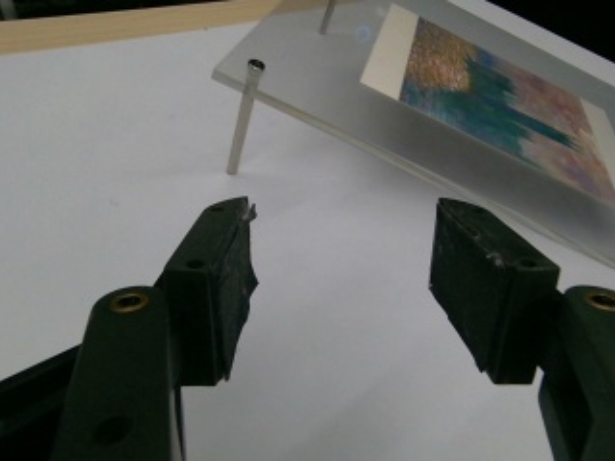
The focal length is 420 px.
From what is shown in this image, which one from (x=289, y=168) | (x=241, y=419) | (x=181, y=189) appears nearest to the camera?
(x=241, y=419)

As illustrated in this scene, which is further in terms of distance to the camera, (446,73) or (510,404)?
(446,73)

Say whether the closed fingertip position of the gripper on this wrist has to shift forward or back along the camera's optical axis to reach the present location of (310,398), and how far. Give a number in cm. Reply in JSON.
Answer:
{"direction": "forward", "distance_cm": 4.9}

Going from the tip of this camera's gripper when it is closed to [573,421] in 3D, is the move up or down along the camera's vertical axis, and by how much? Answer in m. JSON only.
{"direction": "down", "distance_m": 0.029}

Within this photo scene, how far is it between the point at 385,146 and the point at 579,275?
141mm

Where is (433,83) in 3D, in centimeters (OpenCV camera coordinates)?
(7.3, -8.5, 23.9)

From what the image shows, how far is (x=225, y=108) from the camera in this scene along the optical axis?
285mm

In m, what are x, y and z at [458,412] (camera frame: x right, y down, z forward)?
(0.061, 0.073, 0.165)

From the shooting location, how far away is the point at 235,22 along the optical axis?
15.06 inches

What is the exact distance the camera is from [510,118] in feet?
0.802

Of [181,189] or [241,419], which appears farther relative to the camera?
[181,189]

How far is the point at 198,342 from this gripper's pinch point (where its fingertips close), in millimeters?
51

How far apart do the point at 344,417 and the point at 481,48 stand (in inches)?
10.84

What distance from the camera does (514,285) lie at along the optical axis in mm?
72

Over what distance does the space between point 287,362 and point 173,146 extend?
149mm

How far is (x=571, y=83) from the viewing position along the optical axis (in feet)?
1.070

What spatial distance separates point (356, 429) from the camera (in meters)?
0.155

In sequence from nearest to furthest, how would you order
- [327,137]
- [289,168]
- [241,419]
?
[241,419]
[289,168]
[327,137]

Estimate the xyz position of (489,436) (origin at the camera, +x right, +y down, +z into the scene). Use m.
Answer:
(0.071, 0.081, 0.160)

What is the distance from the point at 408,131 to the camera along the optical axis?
198mm

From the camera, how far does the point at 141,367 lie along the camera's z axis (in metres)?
0.058

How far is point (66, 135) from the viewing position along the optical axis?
24.2cm

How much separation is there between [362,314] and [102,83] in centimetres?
23.3

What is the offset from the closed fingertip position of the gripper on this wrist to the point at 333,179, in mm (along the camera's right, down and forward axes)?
(3, -33, 141)

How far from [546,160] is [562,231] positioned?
0.058 m

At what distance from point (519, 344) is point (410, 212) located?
17.1cm
